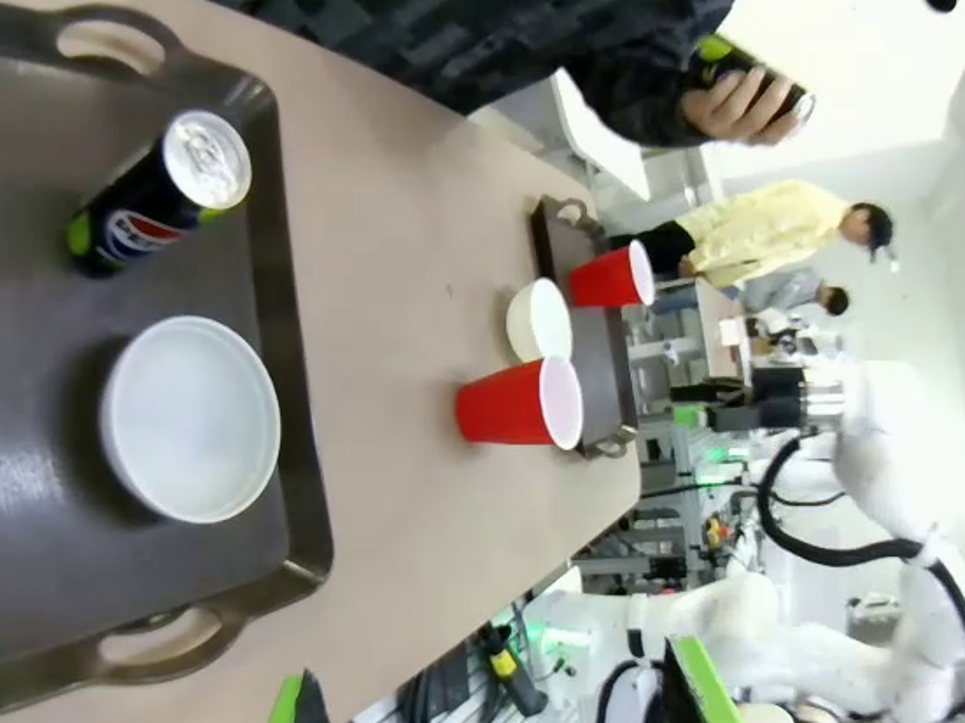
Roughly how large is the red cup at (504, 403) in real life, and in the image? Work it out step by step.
True size ~ 13.5 cm
Opposite edges: (456, 403), (582, 403)
Size in the image = 582 - 456 = 126 px
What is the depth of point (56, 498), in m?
0.31
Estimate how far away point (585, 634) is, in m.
1.02
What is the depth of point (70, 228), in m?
0.32
